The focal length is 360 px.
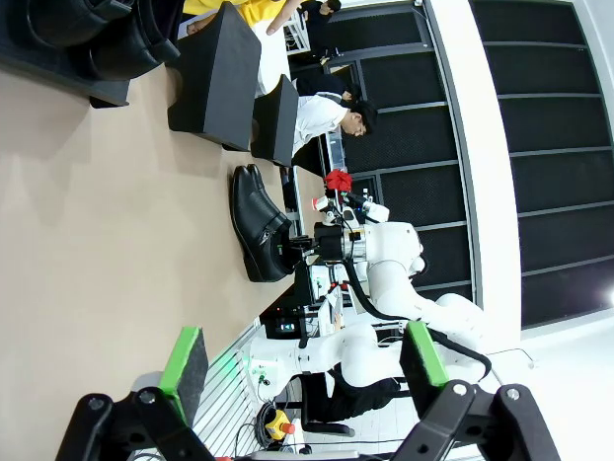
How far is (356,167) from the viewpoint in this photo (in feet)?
17.12

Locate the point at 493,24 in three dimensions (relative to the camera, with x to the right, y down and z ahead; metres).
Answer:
(2.693, -2.992, 4.075)

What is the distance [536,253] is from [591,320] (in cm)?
152.1

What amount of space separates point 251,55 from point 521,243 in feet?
15.75

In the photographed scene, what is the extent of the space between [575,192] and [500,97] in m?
1.72

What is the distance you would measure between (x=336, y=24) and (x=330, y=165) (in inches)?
90.41

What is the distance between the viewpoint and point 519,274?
432.9cm

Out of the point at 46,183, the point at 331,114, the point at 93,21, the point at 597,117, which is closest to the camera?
the point at 93,21

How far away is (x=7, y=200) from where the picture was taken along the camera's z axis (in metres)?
0.23

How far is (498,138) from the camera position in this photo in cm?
427.2

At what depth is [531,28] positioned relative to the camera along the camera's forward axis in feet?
12.83

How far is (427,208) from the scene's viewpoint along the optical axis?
4.96m

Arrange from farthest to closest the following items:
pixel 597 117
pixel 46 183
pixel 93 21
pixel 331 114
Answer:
pixel 597 117 → pixel 331 114 → pixel 46 183 → pixel 93 21

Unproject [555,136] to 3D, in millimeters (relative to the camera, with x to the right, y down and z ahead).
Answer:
(3474, -1320, 4040)

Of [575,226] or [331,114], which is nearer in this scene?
[331,114]

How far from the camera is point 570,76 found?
3.85 m

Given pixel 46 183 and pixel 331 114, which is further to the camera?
pixel 331 114

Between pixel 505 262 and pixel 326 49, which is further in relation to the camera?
pixel 326 49

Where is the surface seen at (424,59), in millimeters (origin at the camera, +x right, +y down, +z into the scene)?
(1749, -2534, 4697)

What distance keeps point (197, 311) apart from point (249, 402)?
1.938 feet

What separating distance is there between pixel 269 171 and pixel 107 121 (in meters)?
0.73

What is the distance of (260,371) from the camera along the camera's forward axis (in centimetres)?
102.0

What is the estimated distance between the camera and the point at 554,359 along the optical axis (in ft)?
12.19
